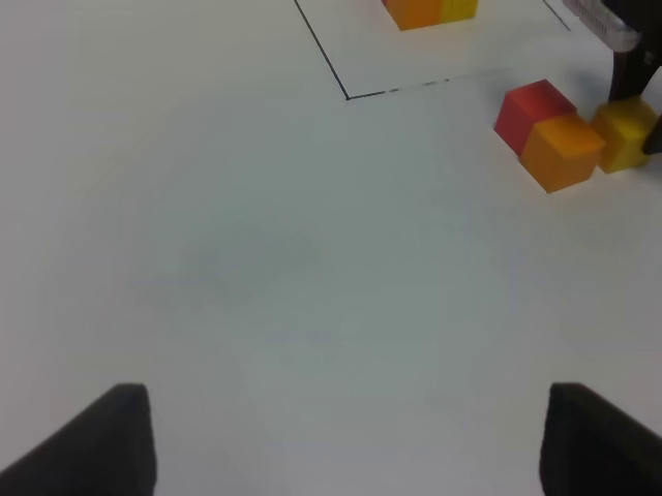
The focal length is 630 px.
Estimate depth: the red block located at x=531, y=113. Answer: about 47.4 cm
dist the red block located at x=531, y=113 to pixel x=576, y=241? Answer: about 10.3 cm
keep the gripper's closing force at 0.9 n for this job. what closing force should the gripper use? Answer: it should use 0.9 n.
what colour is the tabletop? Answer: it's a pale greyish white.
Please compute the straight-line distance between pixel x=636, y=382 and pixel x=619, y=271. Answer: about 8.4 cm
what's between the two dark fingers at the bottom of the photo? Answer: nothing, there's just bare table between them.
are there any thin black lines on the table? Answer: yes, near the top
